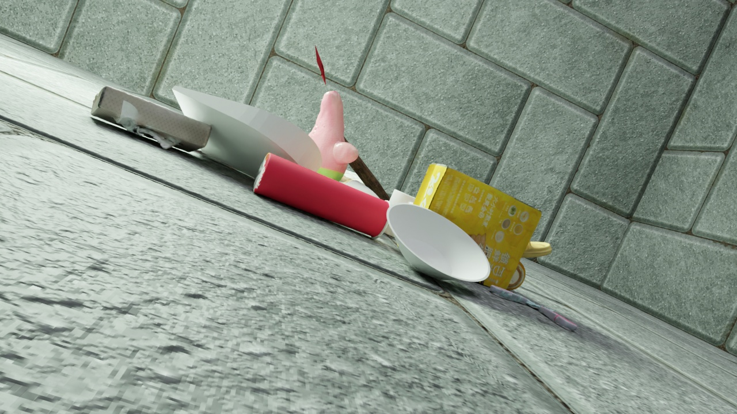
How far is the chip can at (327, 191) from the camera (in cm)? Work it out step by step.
Opposite edges: (258, 171), (386, 219)
Actual span across the view ≈ 22.5 cm
Apparent span = √((386 - 258)² + (219 - 171)²) = 137 px
Focal length ≈ 530 px
Depth = focal length × actual span / apparent span = 530 × 22.5 / 137 = 87.0 cm
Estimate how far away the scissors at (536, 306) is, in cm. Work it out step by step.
Opposite edges: (490, 286), (577, 328)
Actual span across the view ≈ 16.4 cm
Apparent span = √((577 - 490)² + (328 - 286)²) = 97 px
Depth = focal length × actual span / apparent span = 530 × 16.4 / 97 = 89.6 cm
